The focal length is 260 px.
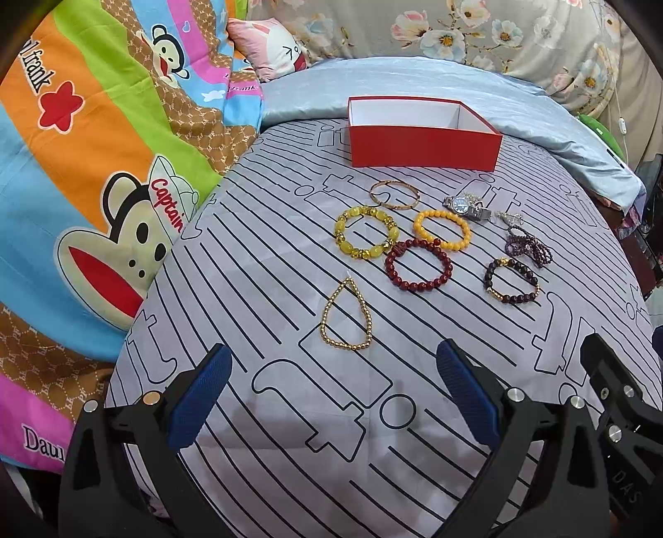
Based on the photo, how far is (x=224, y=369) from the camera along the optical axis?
10.4cm

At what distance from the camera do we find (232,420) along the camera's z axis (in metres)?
0.158

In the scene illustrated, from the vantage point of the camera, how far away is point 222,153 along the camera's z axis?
473mm

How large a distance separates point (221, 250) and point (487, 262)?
28.6 cm

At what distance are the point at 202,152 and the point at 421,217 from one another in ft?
1.354

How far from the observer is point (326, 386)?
17.2 cm

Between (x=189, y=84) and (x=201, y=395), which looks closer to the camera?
(x=201, y=395)

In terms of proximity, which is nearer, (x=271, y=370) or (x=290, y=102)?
(x=271, y=370)

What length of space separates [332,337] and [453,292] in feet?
0.372

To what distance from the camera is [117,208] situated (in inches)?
8.22

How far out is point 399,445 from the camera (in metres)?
0.138

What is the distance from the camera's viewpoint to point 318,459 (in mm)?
138

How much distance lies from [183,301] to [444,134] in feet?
1.226

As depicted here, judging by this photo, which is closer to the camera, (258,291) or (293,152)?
(258,291)

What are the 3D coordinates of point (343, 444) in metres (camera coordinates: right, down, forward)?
(0.008, 0.120, 0.143)

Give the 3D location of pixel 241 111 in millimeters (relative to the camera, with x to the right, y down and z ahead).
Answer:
(-207, -361, 481)

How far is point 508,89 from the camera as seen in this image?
0.677 m

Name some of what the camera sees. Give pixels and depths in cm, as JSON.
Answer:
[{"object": "sheet", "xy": [290, 476], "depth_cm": 13.0}, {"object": "empty red box", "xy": [423, 147], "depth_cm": 30.2}]
